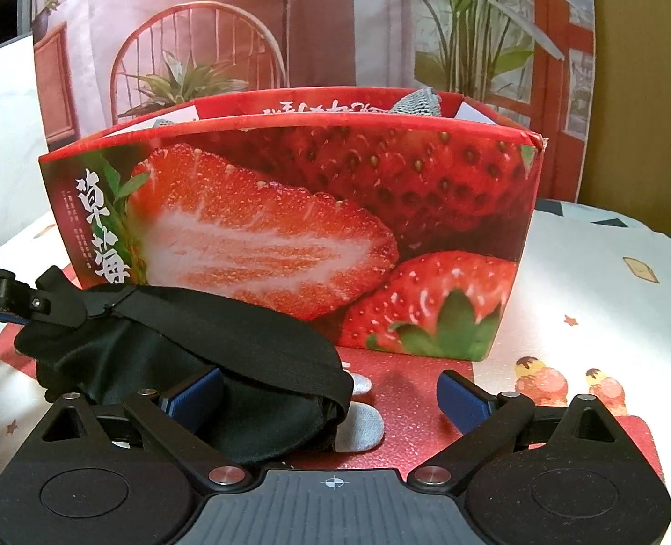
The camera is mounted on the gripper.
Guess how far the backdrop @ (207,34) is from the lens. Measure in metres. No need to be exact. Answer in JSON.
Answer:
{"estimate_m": 0.50}
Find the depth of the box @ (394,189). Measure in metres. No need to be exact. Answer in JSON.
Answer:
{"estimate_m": 0.15}
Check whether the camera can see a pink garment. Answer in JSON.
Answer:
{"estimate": false}
